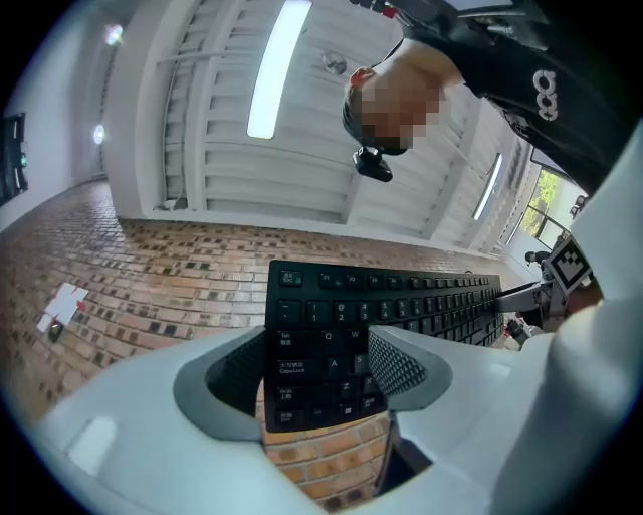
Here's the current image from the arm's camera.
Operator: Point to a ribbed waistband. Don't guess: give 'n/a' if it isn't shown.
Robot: n/a
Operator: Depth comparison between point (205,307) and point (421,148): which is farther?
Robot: point (421,148)
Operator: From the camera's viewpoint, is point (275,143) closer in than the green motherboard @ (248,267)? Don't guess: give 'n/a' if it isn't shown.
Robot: n/a
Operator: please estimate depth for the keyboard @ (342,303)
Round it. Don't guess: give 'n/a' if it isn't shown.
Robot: ~10 centimeters
